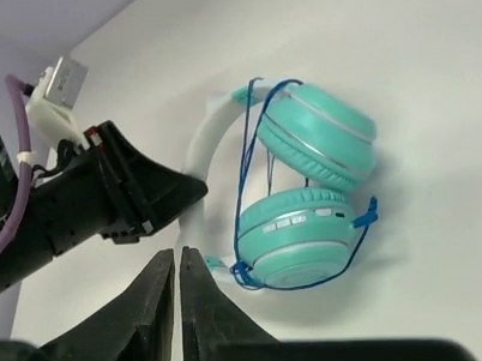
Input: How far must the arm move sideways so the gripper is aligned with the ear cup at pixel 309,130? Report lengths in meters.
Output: Right: 0.083 meters
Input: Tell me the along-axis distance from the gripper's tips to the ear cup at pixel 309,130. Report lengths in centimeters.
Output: Roughly 15.6 centimeters
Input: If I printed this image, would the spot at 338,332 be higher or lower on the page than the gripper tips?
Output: Lower
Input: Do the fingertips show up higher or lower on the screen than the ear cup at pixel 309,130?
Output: Lower
